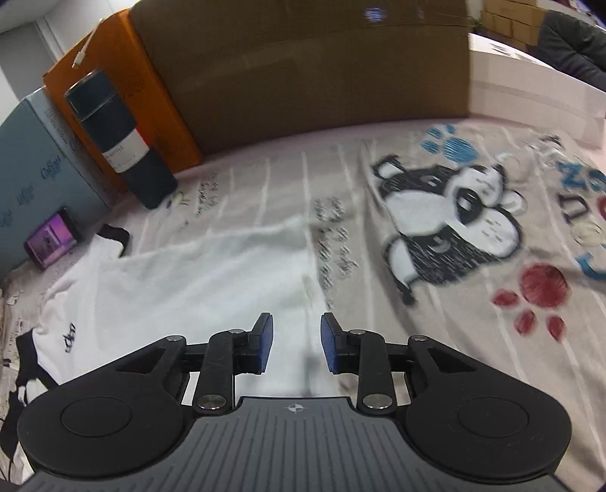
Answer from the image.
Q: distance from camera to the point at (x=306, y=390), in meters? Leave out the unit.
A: 0.17
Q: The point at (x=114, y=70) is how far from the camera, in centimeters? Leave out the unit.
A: 27
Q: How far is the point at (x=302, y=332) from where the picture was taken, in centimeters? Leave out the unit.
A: 20
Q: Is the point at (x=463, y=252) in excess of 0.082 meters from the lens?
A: yes
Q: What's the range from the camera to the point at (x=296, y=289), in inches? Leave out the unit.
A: 9
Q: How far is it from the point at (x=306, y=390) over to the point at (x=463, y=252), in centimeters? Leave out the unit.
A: 15
